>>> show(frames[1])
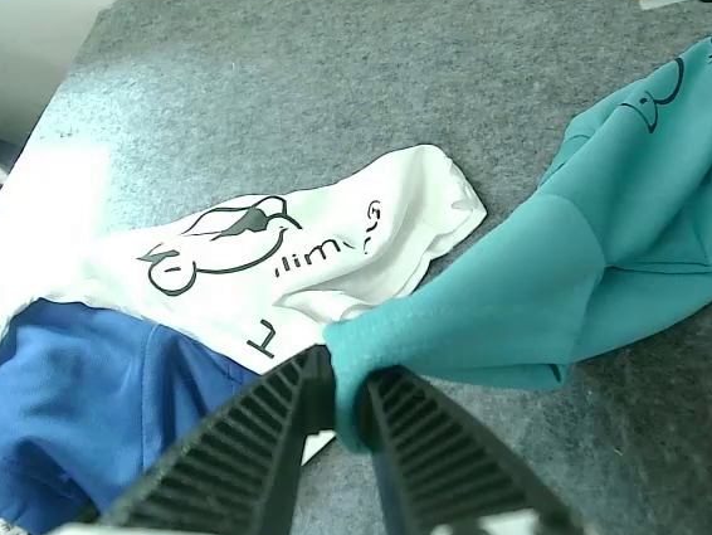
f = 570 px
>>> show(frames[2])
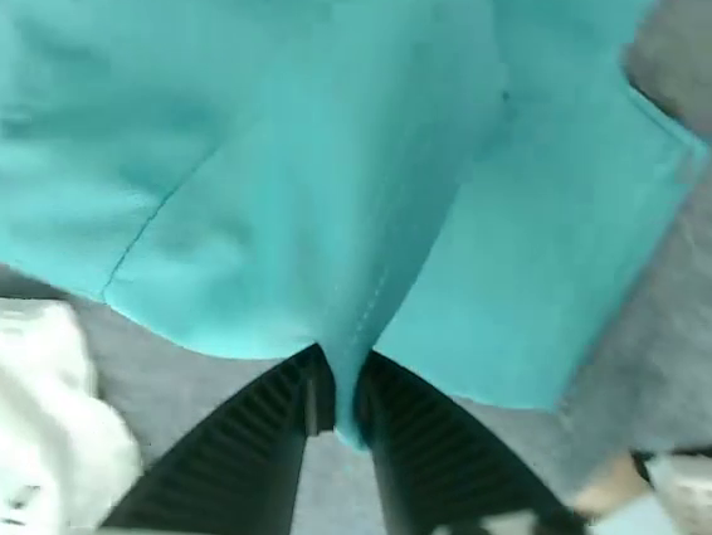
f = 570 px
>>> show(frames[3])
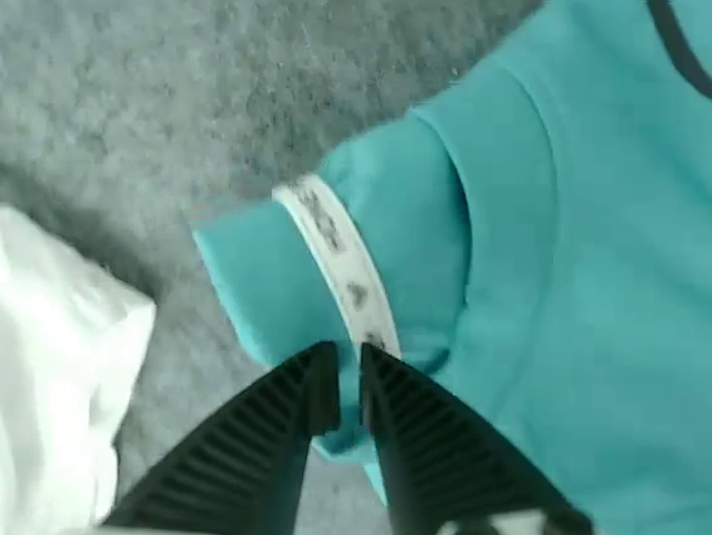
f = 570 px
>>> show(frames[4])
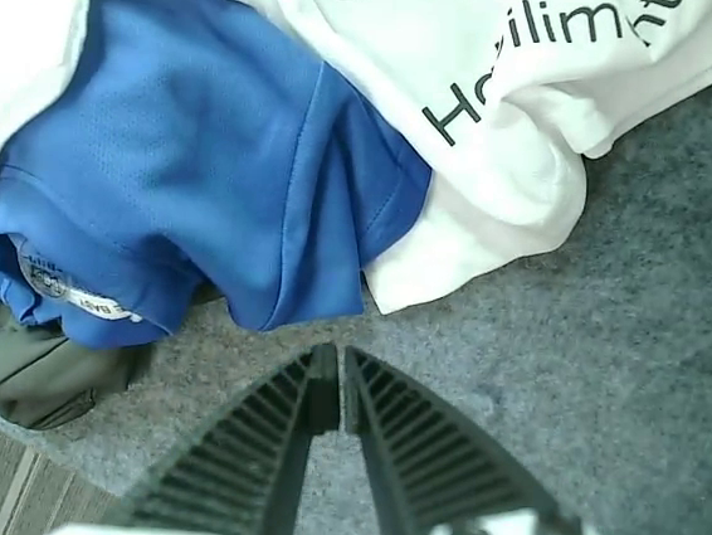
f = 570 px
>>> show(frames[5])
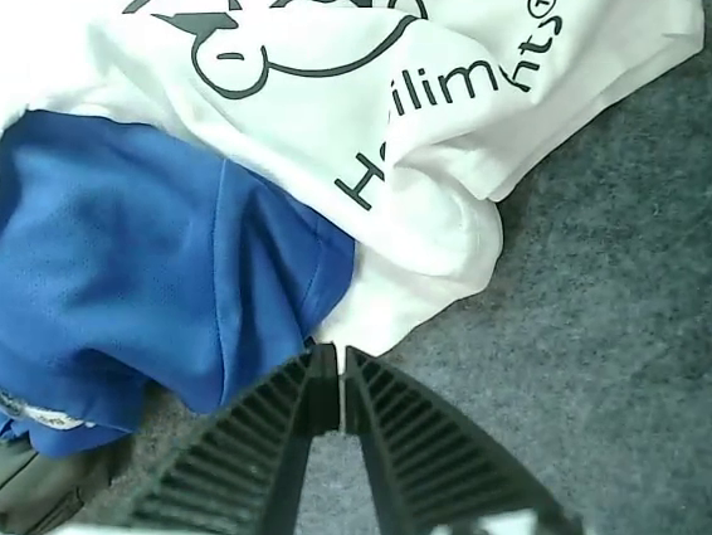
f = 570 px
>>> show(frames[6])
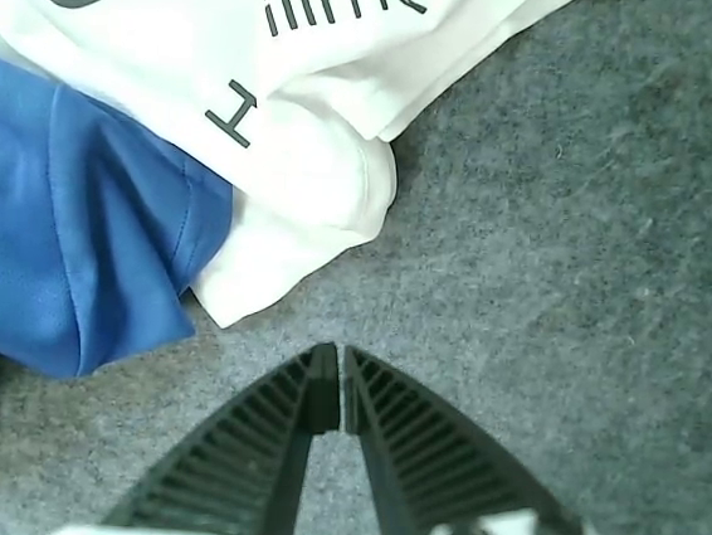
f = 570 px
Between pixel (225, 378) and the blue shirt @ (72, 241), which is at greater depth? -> pixel (225, 378)
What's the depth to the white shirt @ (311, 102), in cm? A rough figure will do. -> 18
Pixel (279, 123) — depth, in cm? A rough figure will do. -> 18
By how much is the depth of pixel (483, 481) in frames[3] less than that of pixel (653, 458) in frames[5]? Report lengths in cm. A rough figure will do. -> 15
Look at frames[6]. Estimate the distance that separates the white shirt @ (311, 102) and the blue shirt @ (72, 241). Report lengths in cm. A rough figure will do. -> 9
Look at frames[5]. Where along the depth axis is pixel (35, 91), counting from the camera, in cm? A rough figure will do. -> 18
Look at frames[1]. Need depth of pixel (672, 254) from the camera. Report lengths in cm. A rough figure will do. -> 24
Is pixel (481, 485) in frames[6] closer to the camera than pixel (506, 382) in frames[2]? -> Yes
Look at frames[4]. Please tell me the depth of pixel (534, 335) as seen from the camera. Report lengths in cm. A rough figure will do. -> 24
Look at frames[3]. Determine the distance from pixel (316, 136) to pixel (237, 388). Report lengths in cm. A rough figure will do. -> 7
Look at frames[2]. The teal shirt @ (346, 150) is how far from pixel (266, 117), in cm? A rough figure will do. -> 3
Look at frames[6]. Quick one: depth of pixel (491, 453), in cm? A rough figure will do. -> 9
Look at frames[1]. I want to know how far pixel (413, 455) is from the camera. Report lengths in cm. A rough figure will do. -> 10
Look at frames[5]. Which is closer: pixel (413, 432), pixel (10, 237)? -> pixel (413, 432)
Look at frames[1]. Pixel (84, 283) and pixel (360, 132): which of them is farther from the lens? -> pixel (360, 132)
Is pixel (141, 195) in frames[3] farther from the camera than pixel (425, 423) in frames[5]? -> Yes
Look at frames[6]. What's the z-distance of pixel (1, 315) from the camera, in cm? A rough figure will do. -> 18
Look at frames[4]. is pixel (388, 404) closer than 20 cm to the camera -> Yes
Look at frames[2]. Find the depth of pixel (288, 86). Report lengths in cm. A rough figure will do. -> 19
